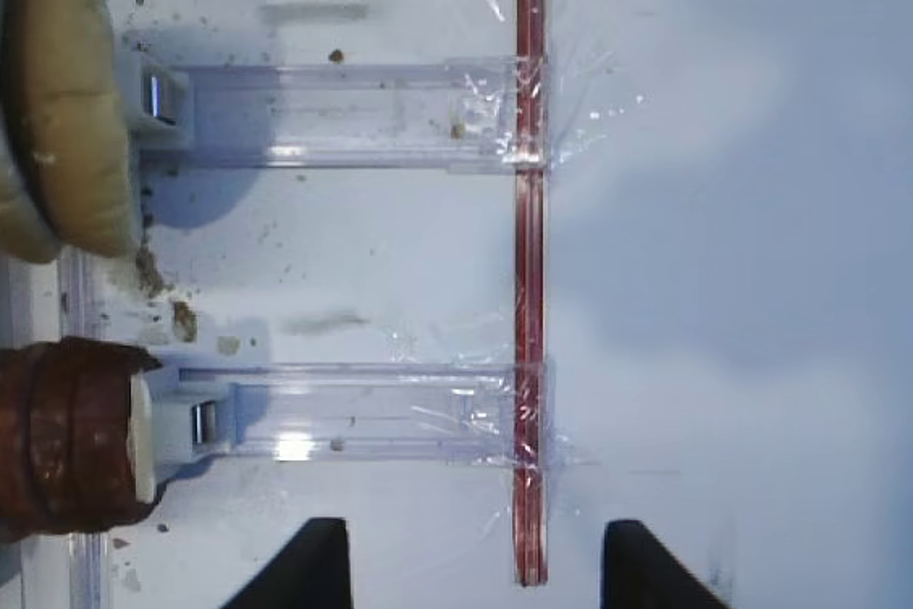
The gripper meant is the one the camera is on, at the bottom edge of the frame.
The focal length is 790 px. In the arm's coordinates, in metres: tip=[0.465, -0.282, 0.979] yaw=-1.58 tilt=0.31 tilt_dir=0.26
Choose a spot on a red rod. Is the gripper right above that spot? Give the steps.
Red rod: at (529, 485)
Going straight down, the gripper lands at: (512, 417)
Error right in the image ~ 0.006 m
Error up in the image ~ -0.026 m
Image right, in the arm's axes = (cos(yaw), sin(yaw)) = (cos(-1.58), sin(-1.58)) = (-0.009, -1.000)
Image up, in the arm's axes = (-sin(yaw), cos(yaw)) = (1.000, -0.009)
Move = error right * image right + error up * image up = 0.006 * (-0.009, -1.000) + (-0.026) * (1.000, -0.009) = (-0.026, -0.006) m
Target = tip + move = (0.465, -0.282) + (-0.026, -0.006) = (0.439, -0.288) m
Distance to move = sqrt((-0.026)**2 + (-0.006)**2) = 0.027 m
Lined up (within 0.02 m)? 0.027 >= 0.02, so no
